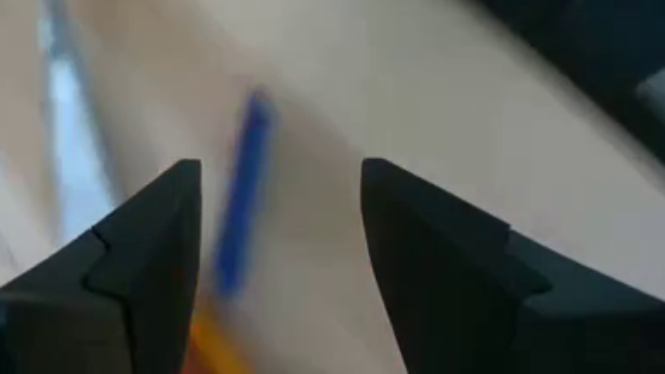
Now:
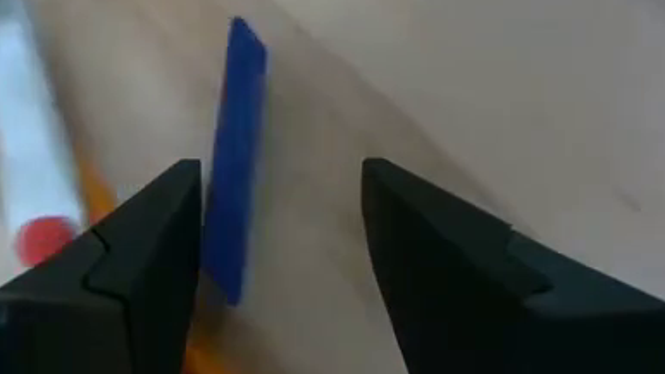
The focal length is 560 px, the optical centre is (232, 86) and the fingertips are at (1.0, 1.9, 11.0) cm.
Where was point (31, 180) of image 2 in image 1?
[83, 204]
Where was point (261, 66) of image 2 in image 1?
[267, 121]
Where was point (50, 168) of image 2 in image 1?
[99, 195]
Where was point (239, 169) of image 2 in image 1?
[248, 198]
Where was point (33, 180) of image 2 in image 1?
[85, 204]
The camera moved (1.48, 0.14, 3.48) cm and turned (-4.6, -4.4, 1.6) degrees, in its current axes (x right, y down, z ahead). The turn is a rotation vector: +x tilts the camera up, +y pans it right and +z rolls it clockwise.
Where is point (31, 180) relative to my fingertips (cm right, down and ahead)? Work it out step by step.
In image 1: (83, 204)
Lens distortion: small
With the camera's turn undone = (83, 204) rotated by (4.6, 4.4, -1.6) degrees = (133, 160)
Shift in x = 133 - 31 = 102 px
Pixels from centre = 133 - 232 = -99 px
Depth = (focal length · move right - pixels from centre · move ahead) / shift = (560 · 1.48 - (-99) · 3.48) / 102 = (828.8 - (-344.52)) / 102 = 1173.32 / 102 = 11.5 cm
Right of the camera = (x - centre x) · depth / focal length = (31 - 232) · 11.5 / 560 = -4.1 cm
Down from the camera = (y - centre y) · depth / focal length = (180 - 86) · 11.5 / 560 = 1.9 cm
From the fingertips = (right, down, depth) - fingertips = (-4.1, 1.9, 11.5) - (1.0, 1.9, 11.0) = (-5.1, 0.0, 0.5) cm
Between the fingers? no
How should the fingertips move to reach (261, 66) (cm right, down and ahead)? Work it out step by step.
In image 1: (267, 121)
Lens distortion: small
With the camera's turn undone = (267, 121) rotated by (4.6, 4.4, -1.6) degrees = (311, 74)
Shift in x = 311 - 261 = 50 px
Pixels from centre = 311 - 232 = 79 px
Depth = (focal length · move right - pixels from centre · move ahead) / shift = (560 · 1.48 - 79 · 3.48) / 50 = (828.8 - 274.92) / 50 = 553.88 / 50 = 11.1 cm
Right of the camera = (x - centre x) · depth / focal length = (261 - 232) · 11.1 / 560 = 0.6 cm
Down from the camera = (y - centre y) · depth / focal length = (66 - 86) · 11.1 / 560 = -0.4 cm
From the fingertips = (right, down, depth) - fingertips = (0.6, -0.4, 11.1) - (1.0, 1.9, 11.0) = (-0.4, -2.3, 0.1) cm
Between the fingers? no
